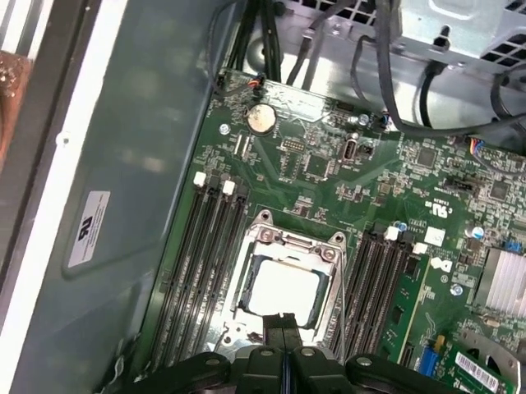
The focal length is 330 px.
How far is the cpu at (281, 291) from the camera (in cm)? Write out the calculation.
Actual span ≈ 4.4 cm
Endpoints: (253, 284), (315, 300)
Span in pixels = √((315 - 253)² + (300 - 284)²) = 64 px
Distance = focal length × actual span / span in pixels = 330 × 4.4 / 64 = 22.7 cm
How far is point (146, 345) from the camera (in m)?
0.235
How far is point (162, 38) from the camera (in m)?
0.140
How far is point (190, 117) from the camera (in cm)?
21.3
